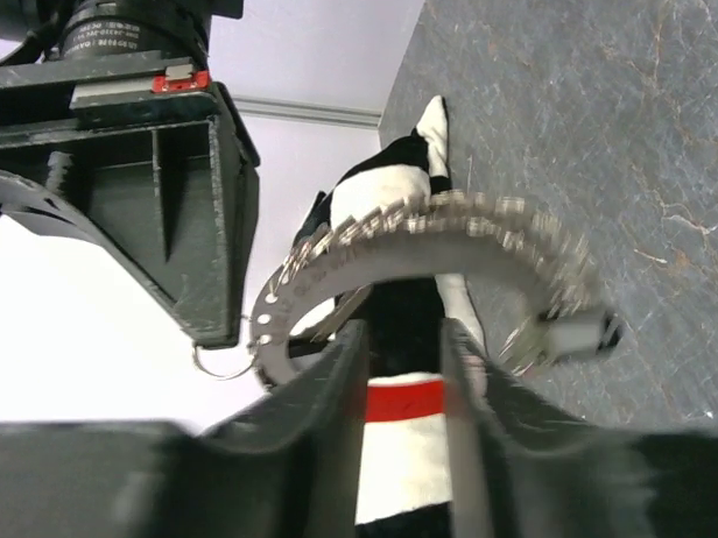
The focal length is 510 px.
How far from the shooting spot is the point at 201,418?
2.607ft

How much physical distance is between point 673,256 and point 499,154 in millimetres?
283

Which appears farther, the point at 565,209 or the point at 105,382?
the point at 105,382

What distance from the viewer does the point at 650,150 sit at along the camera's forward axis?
1.186ft

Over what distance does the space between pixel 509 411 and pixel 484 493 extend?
0.019 metres

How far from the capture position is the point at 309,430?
75mm

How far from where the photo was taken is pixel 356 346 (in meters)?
0.122

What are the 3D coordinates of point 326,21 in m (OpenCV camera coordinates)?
(-0.055, -0.442, 0.905)

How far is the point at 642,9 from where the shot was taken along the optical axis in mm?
370

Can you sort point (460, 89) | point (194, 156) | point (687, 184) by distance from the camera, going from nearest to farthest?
point (194, 156)
point (687, 184)
point (460, 89)

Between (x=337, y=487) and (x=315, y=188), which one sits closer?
(x=337, y=487)

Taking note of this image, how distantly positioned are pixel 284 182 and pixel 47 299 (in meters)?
0.444

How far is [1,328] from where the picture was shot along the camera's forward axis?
31.17 inches

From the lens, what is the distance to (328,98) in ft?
3.501

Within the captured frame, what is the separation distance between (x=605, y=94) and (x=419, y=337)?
1.085ft

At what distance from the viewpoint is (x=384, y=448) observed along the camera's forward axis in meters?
0.545

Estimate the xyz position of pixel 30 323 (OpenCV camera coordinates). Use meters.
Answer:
(-0.488, 0.081, 0.803)
